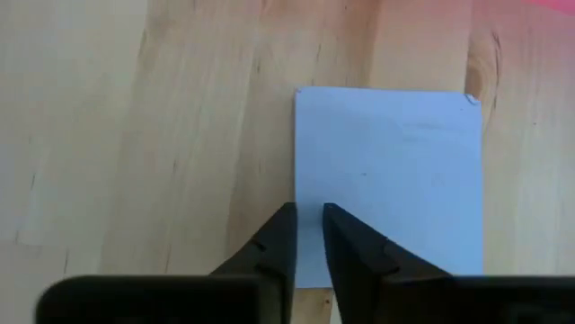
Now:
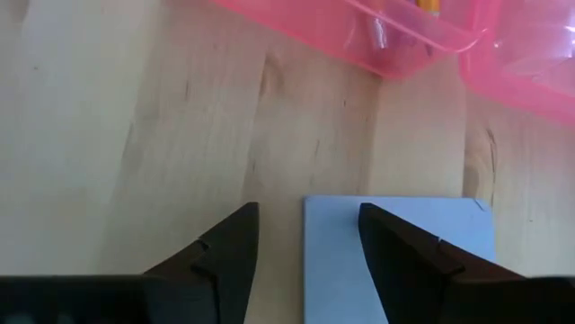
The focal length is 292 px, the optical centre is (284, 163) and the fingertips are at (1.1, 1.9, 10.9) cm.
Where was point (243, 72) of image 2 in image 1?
out of view
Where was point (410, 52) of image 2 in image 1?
out of view
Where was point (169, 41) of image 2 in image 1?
out of view
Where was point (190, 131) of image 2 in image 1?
[198, 38]
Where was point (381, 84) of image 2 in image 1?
out of view
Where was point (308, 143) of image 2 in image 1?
[310, 47]
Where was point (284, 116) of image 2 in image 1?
[286, 23]
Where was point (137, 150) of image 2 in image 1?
[151, 53]
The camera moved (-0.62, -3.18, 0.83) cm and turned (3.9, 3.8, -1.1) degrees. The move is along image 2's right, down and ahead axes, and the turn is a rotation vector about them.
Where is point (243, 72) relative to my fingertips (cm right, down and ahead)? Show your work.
Same point in image 1: out of view, so can't triangulate
Depth by eye ≈ 11.5 cm
Right of the camera = (x - centre x) * depth / focal length = (243 - 284) * 11.5 / 292 = -1.6 cm
Down from the camera = (y - centre y) * depth / focal length = (72 - 163) * 11.5 / 292 = -3.6 cm
From the fingertips = (right, down, depth) - fingertips = (-1.6, -3.6, 11.5) - (1.1, 1.9, 10.9) = (-2.7, -5.5, 0.6) cm
Between the fingers? no
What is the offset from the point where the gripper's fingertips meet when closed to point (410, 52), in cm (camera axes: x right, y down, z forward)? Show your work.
Same point in image 1: out of view, so can't triangulate
Depth by eye ≈ 11.6 cm
Right of the camera = (x - centre x) * depth / focal length = (410 - 284) * 11.6 / 292 = 5.0 cm
Down from the camera = (y - centre y) * depth / focal length = (52 - 163) * 11.6 / 292 = -4.4 cm
From the fingertips = (right, down, depth) - fingertips = (5.0, -4.4, 11.6) - (1.1, 1.9, 10.9) = (3.9, -6.3, 0.7) cm
Between the fingers? no
